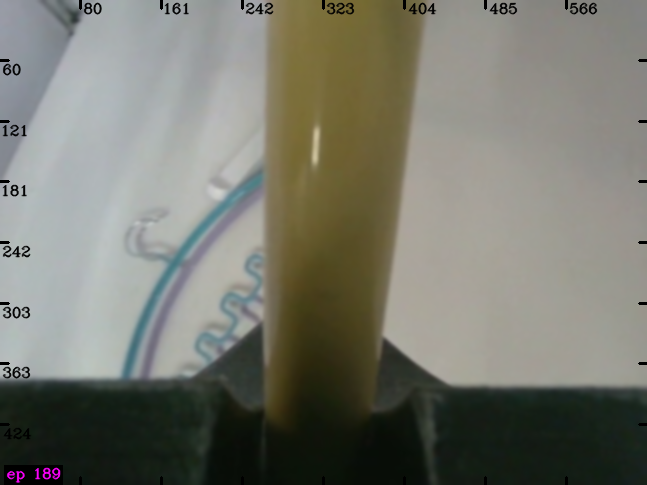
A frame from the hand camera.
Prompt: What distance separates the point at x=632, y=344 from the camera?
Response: approx. 39.5 centimetres

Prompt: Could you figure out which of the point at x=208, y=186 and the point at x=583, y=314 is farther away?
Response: the point at x=208, y=186

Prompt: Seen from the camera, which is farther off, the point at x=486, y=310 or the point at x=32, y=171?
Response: the point at x=32, y=171

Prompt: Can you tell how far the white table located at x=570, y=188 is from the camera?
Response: approx. 45.6 centimetres

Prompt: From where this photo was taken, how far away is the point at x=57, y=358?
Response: approx. 55.2 centimetres

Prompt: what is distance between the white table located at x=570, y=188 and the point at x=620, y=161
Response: approx. 5.2 centimetres

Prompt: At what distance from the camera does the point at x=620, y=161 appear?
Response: approx. 45.1 centimetres

